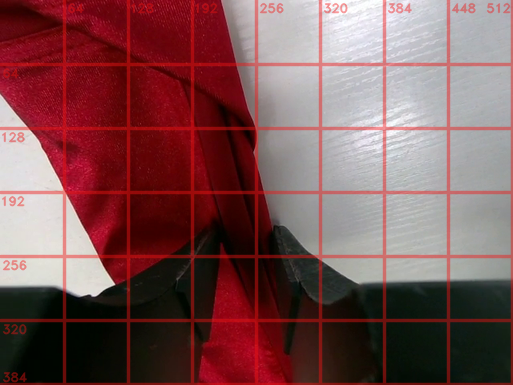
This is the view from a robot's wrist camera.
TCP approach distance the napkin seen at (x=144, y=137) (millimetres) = 23
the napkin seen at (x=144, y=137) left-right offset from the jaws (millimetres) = left by 43
